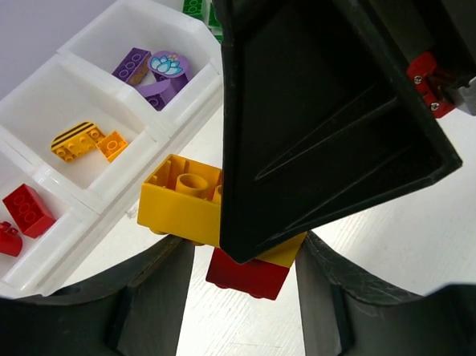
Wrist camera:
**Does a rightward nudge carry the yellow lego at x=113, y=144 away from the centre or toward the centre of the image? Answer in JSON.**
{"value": "toward the centre"}

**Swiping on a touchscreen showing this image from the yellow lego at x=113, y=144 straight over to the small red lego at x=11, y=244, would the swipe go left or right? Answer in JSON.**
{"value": "left"}

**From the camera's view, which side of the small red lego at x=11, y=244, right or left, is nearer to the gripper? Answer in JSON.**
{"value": "right"}

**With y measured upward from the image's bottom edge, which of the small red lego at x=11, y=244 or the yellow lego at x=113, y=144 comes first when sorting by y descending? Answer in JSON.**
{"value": "the yellow lego"}

